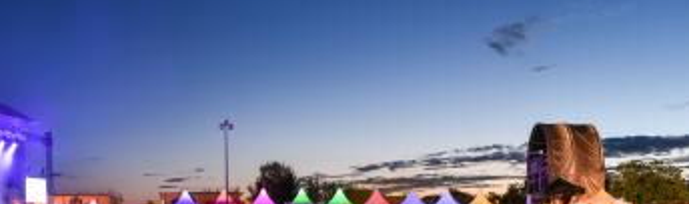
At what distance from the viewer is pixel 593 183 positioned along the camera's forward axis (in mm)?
50763

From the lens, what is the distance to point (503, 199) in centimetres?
7216

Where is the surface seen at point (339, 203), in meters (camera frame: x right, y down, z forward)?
(-0.20, 3.96, 41.02)

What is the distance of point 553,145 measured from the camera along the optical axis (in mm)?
50013

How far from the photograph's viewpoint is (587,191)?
4772 cm

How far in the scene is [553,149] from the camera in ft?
164

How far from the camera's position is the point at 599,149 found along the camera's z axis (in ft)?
173

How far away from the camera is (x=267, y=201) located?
4076 centimetres

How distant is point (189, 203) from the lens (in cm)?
3760

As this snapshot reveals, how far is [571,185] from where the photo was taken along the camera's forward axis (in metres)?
47.3
